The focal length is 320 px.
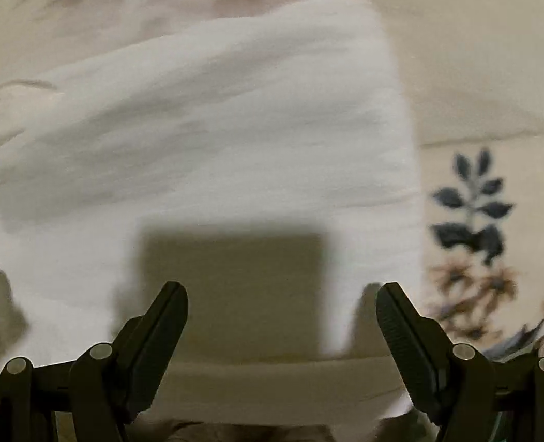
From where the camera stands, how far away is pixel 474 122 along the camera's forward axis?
0.361 feet

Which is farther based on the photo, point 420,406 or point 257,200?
point 257,200

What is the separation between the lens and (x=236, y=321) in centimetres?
14.1

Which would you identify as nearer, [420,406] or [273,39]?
[420,406]

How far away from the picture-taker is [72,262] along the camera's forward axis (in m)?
0.14

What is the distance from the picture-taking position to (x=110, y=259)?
0.461 ft

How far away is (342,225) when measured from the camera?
0.13 metres

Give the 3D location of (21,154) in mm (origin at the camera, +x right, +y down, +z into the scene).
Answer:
(-131, -31, 127)

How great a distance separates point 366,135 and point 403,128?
0.60 inches

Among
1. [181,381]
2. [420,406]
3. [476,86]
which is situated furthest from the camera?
[181,381]

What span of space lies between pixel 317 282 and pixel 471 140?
0.09m

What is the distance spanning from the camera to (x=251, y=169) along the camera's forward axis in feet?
0.41

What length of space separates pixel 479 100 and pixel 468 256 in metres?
0.07

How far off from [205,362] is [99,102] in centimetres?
13.0

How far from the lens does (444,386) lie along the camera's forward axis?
0.210 ft

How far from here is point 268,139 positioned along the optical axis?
120 millimetres

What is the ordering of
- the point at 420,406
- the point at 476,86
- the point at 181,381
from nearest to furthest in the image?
the point at 420,406 < the point at 476,86 < the point at 181,381

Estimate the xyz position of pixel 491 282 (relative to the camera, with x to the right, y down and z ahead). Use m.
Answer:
(0.111, 0.033, 0.134)

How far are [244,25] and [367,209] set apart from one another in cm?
8.9

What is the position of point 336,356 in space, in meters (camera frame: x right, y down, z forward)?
(0.029, 0.064, 0.139)

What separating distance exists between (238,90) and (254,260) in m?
0.07

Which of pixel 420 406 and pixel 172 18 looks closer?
pixel 420 406

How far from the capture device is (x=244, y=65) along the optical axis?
112mm
